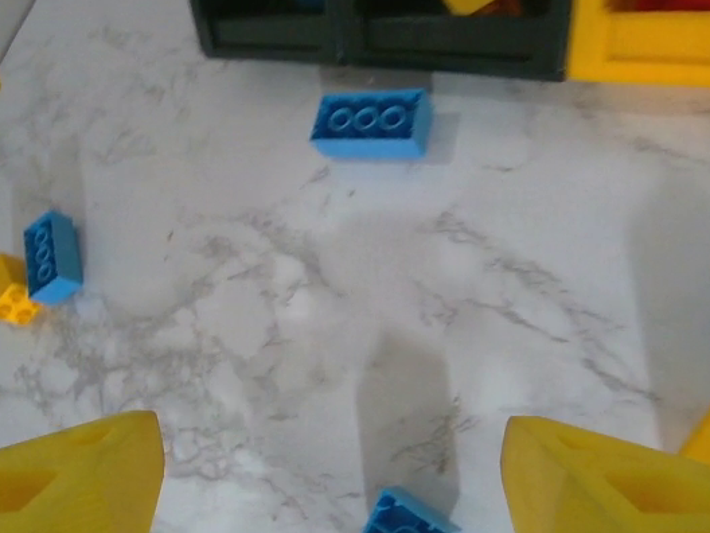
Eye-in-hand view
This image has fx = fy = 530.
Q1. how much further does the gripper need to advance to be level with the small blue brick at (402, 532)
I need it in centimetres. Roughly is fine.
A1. 8 centimetres.

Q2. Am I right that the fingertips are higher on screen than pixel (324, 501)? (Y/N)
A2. Y.

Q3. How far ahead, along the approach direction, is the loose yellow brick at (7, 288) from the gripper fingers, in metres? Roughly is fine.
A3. 0.25 metres.

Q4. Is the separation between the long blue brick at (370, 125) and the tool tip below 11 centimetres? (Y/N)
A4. N.

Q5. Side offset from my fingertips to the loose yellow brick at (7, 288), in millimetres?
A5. 231 millimetres left.

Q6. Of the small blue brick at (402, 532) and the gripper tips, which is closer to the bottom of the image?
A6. The small blue brick at (402, 532) is closer to the bottom edge than the gripper tips.

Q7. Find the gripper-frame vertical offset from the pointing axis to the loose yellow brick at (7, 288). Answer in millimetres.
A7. You'd move 116 millimetres down.

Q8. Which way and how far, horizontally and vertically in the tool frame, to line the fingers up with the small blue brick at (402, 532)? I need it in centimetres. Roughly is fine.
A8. You'd move 3 centimetres right and 13 centimetres down.

